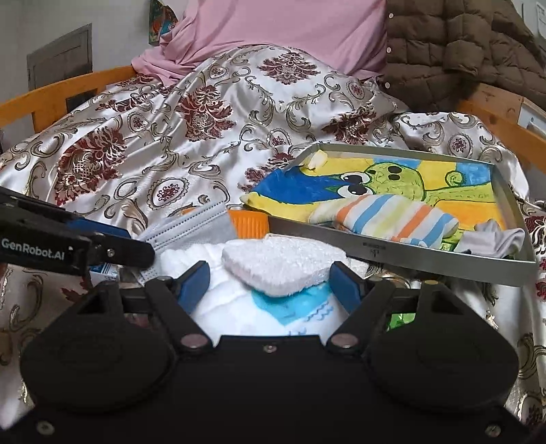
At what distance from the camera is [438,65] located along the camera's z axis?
0.485 metres

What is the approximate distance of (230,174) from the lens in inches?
14.75

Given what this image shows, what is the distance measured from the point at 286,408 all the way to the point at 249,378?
1.1 cm

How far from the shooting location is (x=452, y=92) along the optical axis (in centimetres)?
46.5

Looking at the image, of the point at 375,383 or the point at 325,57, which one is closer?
the point at 375,383

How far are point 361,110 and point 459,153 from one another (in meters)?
0.217

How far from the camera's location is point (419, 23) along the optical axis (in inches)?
18.91

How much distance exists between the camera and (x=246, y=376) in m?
0.047

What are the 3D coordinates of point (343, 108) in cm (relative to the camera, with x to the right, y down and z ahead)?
(14.6, -21.1, 47.7)

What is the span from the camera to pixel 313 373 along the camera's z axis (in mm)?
47

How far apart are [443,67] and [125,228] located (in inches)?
29.49

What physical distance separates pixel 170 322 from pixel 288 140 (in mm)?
461

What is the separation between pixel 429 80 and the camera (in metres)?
0.501

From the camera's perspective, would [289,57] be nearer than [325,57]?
Yes

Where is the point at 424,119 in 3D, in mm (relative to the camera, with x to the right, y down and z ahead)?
(348, -210, 476)

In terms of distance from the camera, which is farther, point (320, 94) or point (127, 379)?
point (320, 94)

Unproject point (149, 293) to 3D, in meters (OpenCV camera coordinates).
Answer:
(-0.042, 0.028, 0.077)

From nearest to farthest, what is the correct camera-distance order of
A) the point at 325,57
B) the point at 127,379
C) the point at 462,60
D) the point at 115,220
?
the point at 127,379 → the point at 115,220 → the point at 462,60 → the point at 325,57

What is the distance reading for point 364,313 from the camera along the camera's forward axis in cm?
6.8

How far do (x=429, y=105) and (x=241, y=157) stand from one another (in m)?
0.522

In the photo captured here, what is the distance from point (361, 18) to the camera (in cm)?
72.6

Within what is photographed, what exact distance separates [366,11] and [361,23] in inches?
2.45

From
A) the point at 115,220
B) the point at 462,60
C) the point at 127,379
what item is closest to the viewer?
the point at 127,379
